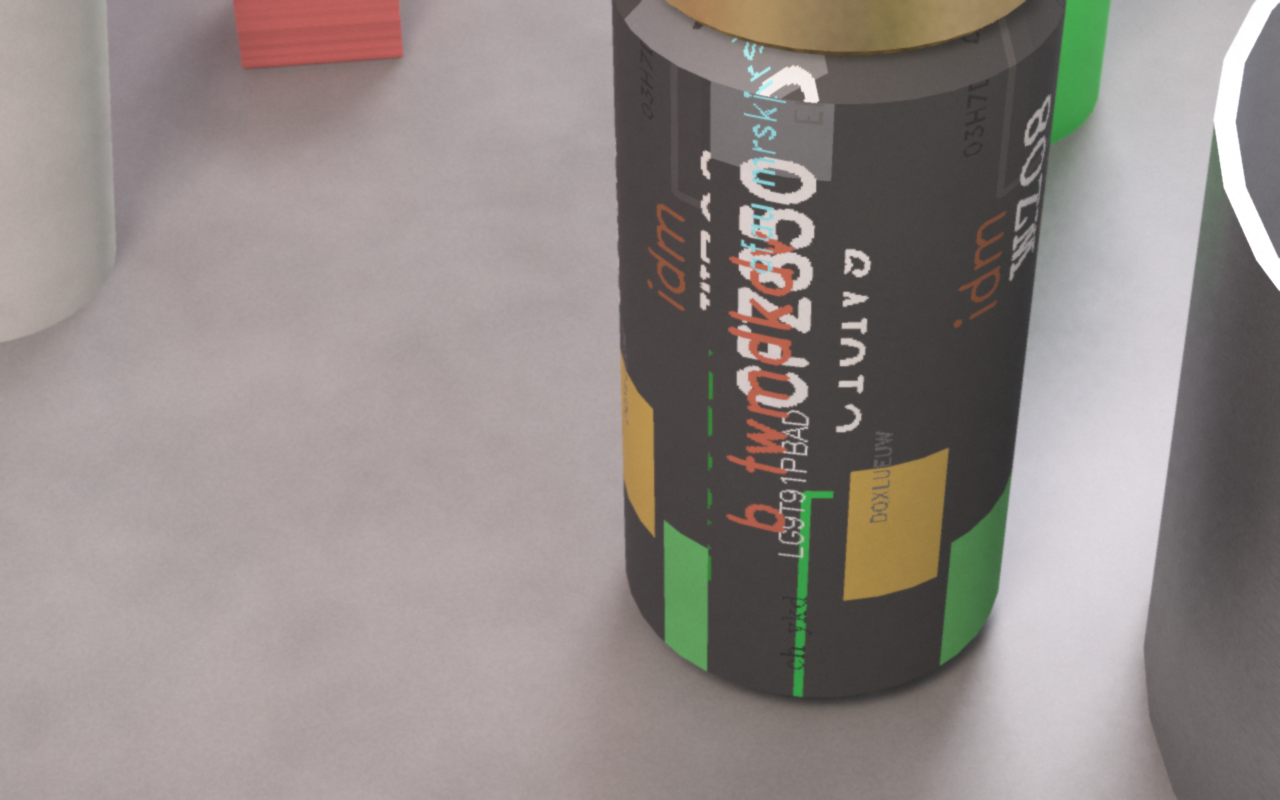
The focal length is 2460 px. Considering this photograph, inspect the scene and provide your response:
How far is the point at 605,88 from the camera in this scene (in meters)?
0.588

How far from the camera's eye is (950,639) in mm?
433

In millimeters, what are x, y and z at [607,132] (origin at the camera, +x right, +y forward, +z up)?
(-8, 574, 62)

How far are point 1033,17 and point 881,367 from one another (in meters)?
0.059

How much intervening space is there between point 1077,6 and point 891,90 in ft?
0.688

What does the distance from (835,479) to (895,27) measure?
83mm

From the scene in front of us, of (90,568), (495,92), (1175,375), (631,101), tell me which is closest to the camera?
(631,101)

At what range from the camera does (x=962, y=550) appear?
42.0 centimetres

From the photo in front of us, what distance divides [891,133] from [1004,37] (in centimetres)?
2.2

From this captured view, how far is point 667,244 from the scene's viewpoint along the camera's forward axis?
0.381 m

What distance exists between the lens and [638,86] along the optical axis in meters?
0.370

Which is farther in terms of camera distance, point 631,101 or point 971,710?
point 971,710

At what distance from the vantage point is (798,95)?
0.350 meters

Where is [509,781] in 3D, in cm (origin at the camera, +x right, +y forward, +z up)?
(-2.3, 42.5, -6.6)

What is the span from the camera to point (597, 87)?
58.8 centimetres

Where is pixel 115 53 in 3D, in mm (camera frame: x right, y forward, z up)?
(-129, 602, 85)

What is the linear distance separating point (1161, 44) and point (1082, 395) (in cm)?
13.6

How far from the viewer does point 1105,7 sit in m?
0.558

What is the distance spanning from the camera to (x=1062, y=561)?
464 millimetres

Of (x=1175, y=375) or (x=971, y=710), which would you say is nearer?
(x=971, y=710)

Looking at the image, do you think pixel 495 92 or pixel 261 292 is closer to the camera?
pixel 261 292

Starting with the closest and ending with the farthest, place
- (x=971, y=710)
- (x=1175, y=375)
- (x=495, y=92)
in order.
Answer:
(x=971, y=710) < (x=1175, y=375) < (x=495, y=92)

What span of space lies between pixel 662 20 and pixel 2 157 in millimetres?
179
